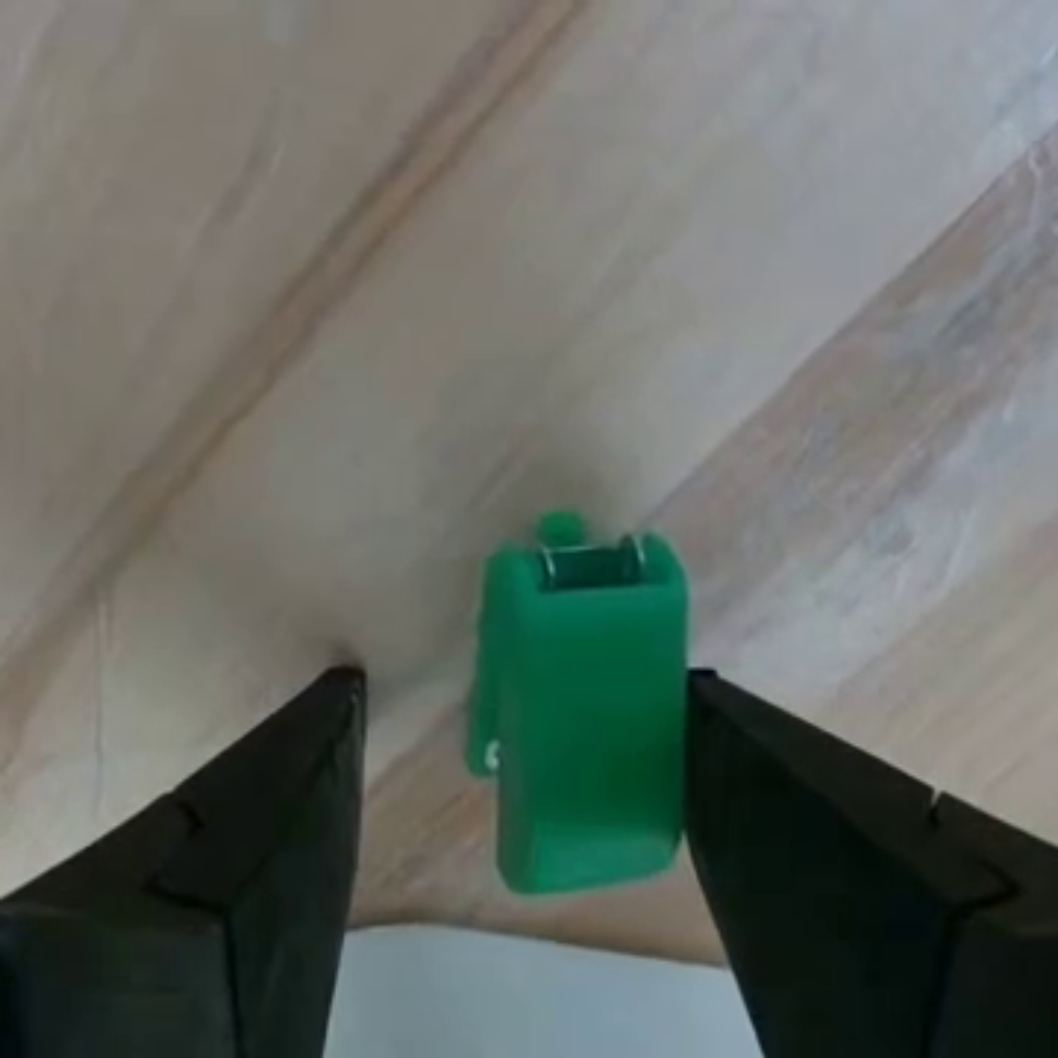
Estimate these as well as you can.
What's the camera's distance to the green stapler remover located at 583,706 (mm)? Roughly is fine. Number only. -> 91
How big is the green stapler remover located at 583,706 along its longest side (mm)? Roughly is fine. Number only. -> 38
